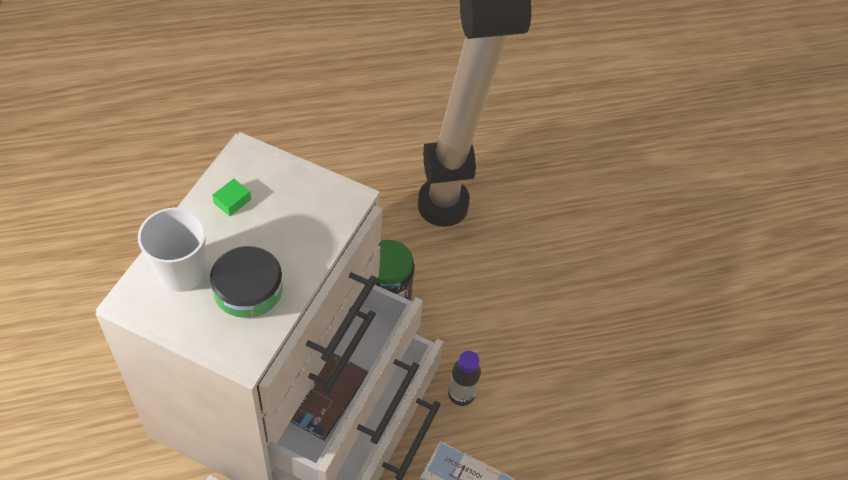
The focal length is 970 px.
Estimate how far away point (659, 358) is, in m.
1.592
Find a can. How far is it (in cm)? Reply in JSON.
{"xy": [246, 281], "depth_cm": 115.2}
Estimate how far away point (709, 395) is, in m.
1.560
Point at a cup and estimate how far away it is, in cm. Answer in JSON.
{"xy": [174, 243], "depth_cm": 118.6}
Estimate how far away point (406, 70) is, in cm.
191.8
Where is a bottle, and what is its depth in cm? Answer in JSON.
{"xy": [464, 379], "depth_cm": 145.1}
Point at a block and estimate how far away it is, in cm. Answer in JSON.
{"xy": [231, 197], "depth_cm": 124.0}
